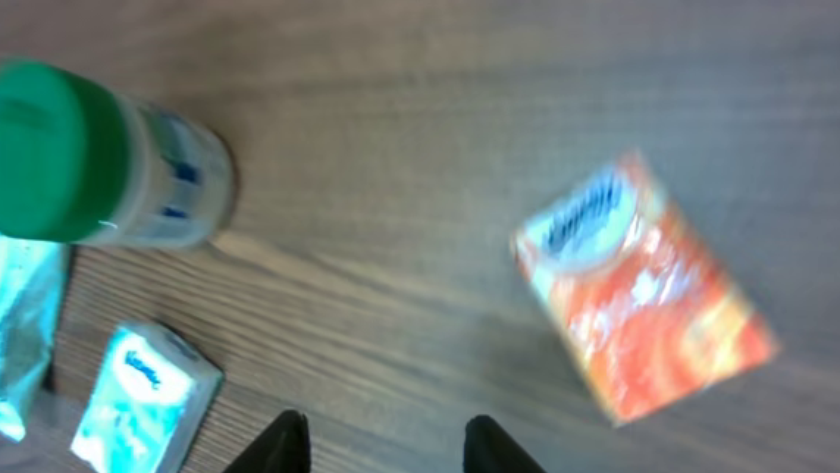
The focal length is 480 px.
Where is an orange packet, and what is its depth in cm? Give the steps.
Location: (664, 329)
Opposite edges: (571, 196), (700, 389)
Span in pixels = √((700 - 571)² + (389 - 196)²) = 232 px
Actual span ≈ 7.1 cm
Distance = focal length · actual span / span in pixels = 480 · 7.1 / 232 = 14.7 cm
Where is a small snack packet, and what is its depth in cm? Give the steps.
Location: (157, 381)
Opposite edges: (94, 392), (192, 438)
Span in pixels = √((192 - 94)² + (438 - 392)²) = 108 px
Actual span ≈ 5.4 cm
Distance = focal length · actual span / span in pixels = 480 · 5.4 / 108 = 24.0 cm
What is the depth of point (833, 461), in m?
0.154
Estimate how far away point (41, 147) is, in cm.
16.9
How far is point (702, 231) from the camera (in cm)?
16.8
